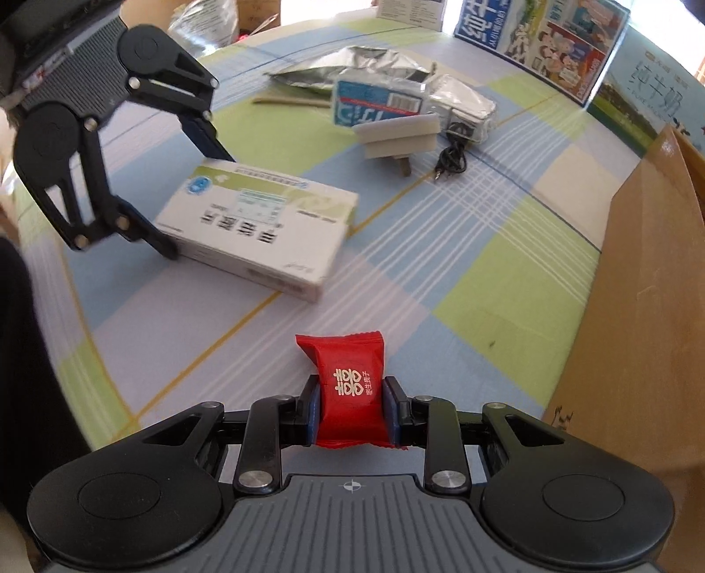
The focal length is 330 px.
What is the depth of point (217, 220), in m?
0.177
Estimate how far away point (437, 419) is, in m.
0.081
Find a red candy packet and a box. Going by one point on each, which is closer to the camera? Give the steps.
Red candy packet: pixel (351, 362), depth ≈ 11.9 cm
Box: pixel (272, 229), depth ≈ 17.6 cm
Depths: 11.9 < 17.6
Closer to the camera: red candy packet
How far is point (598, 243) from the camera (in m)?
0.239
